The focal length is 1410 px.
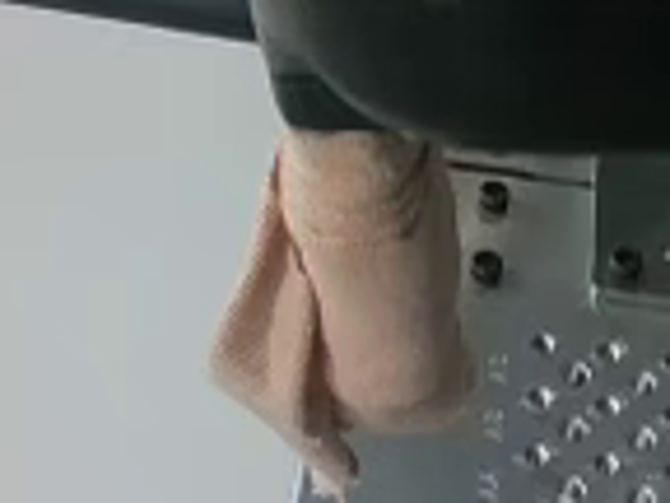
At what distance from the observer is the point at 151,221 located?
53.98 inches

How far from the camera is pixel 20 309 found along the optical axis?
1.300 metres

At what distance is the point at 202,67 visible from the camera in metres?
1.506

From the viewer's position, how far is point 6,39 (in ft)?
4.958
